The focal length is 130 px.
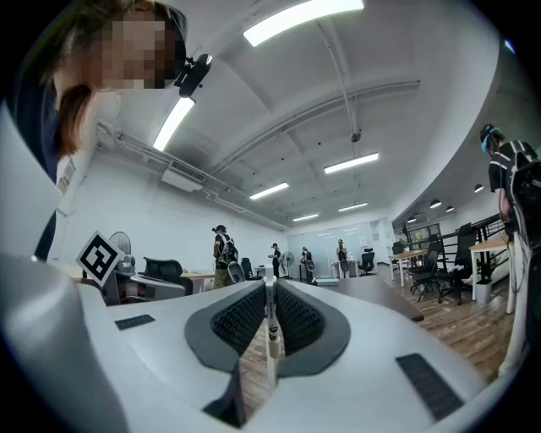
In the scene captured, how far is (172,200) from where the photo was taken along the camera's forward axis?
284.5 cm

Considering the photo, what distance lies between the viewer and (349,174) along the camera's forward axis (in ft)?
13.036

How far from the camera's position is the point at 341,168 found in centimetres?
246.5

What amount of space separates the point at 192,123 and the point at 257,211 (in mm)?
3913

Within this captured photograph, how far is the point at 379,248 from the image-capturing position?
4564 mm

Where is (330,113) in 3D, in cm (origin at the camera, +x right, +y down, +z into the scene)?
(118.6, -209.8, 203.2)

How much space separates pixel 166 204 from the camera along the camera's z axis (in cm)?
271.3

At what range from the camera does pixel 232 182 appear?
4204 millimetres

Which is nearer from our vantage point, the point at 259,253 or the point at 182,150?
the point at 182,150

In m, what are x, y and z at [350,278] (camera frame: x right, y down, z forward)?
(0.974, 0.758, 1.342)

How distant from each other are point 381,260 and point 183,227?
7.490 meters

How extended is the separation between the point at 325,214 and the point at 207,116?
605.5 centimetres

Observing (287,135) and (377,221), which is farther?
(377,221)

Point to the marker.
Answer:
[269,320]

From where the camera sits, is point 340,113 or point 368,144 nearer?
point 340,113

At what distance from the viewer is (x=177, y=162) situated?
2.330 metres

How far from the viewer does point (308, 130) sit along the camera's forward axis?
247.5 cm

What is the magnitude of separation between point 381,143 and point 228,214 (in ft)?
17.152
